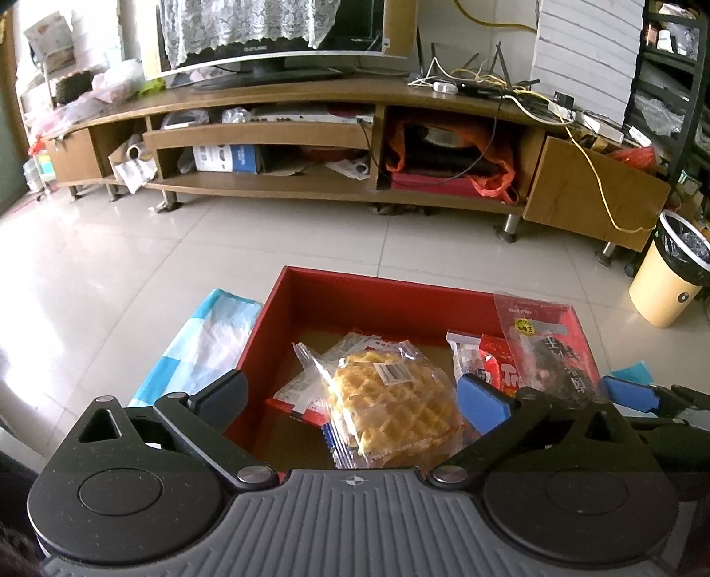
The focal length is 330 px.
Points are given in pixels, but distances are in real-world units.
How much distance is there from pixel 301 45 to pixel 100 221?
0.979m

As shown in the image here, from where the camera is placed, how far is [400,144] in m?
0.741

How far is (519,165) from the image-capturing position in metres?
0.800

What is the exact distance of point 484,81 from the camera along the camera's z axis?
71.8 centimetres

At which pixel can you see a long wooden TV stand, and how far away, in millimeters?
[311,133], 702 millimeters

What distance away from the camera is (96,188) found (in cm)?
119.6

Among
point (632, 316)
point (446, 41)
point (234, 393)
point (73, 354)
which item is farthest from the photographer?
point (446, 41)

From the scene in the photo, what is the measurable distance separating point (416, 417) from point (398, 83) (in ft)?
2.784

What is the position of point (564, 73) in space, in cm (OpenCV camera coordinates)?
(66.8, -72.5, 72.1)

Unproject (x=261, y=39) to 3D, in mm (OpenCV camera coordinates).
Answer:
(-274, -751, 713)

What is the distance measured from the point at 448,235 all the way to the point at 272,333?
74.9 centimetres

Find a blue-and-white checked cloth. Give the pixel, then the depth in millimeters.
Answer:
[204,337], 315 millimeters

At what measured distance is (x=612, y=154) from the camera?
572 mm

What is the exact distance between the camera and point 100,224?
3.202 feet

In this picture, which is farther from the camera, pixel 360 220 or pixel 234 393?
pixel 360 220

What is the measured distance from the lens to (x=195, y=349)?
0.303 metres

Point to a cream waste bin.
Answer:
[670,275]

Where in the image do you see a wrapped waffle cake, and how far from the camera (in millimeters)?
(391, 400), 189 millimeters

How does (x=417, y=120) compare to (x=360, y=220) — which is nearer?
(x=417, y=120)

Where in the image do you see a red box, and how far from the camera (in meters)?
(377, 293), 0.297 meters

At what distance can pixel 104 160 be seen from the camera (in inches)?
37.18

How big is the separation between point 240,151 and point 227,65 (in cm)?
42.0
